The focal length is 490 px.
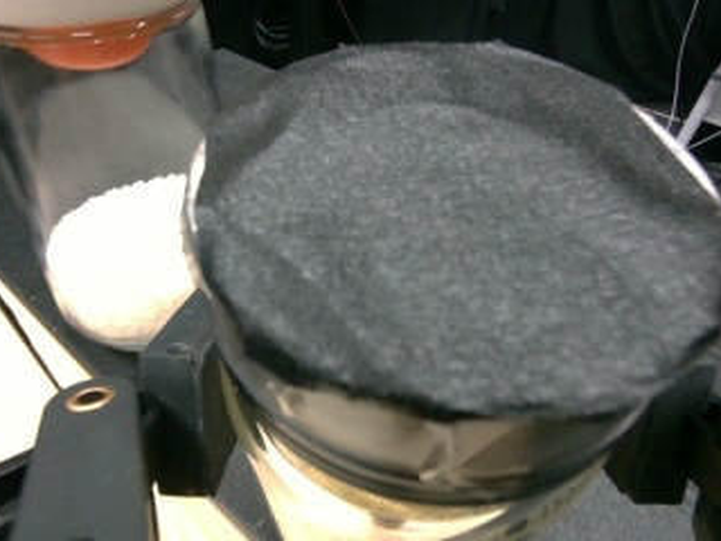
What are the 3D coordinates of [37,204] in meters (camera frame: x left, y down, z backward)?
(0.082, -0.017, -0.123)

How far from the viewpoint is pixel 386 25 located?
1.57 metres

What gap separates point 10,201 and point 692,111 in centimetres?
190.3

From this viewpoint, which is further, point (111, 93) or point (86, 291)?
point (86, 291)

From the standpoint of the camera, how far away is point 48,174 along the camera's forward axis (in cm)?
11.5

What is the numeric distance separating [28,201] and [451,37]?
1.58m

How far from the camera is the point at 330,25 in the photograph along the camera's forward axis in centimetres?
161.7

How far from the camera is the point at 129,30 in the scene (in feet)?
0.33

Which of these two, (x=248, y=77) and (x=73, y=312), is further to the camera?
(x=248, y=77)

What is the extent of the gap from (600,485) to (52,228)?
16.0cm

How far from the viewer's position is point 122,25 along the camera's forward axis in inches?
3.84

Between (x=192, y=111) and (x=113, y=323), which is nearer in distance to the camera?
(x=192, y=111)

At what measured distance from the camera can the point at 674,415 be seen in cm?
7.2

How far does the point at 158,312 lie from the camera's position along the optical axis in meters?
0.14

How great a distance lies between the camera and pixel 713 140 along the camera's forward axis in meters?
1.76

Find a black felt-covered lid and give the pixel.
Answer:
[460,226]

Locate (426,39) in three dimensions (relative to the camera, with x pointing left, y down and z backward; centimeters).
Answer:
(-20.9, -72.5, -153.3)

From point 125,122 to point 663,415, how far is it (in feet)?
0.39
